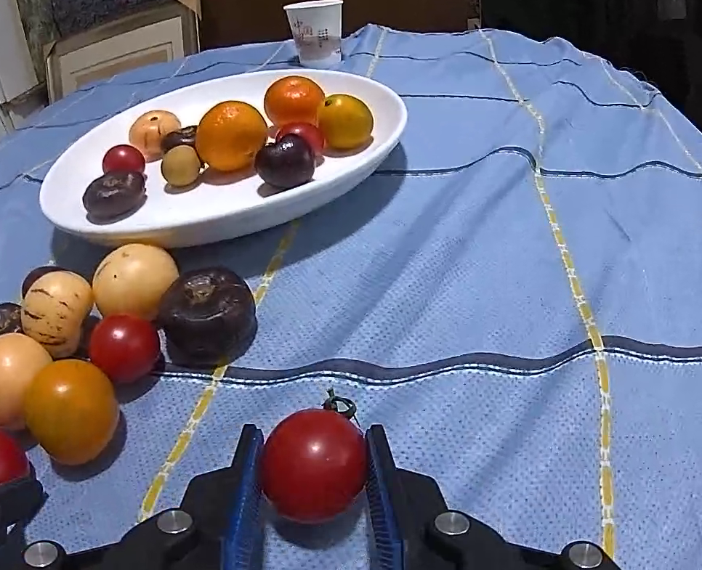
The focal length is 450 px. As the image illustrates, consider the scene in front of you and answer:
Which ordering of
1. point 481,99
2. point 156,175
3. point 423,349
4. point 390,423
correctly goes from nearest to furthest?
point 390,423 → point 423,349 → point 156,175 → point 481,99

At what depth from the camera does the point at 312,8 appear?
45.9cm

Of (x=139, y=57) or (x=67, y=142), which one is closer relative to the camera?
(x=67, y=142)

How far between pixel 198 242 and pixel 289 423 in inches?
4.97

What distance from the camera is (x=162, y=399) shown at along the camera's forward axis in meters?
0.161

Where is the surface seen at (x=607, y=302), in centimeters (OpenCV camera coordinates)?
(11.6, 0.5, 17.9)

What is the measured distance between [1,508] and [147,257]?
0.124 m

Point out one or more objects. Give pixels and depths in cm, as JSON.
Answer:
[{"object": "stemmed red tomato", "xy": [312, 467], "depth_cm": 10.1}]

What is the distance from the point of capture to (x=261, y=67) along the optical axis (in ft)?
1.772

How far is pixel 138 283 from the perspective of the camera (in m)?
0.179

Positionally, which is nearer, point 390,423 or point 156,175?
point 390,423

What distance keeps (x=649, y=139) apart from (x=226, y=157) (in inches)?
13.03

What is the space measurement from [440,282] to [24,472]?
191 mm

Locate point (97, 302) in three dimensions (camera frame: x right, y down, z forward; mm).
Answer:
(-113, 6, 177)

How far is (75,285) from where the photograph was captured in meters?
0.171

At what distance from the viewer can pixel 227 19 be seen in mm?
1207

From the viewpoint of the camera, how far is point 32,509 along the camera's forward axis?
4.62 inches

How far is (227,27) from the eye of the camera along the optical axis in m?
1.221
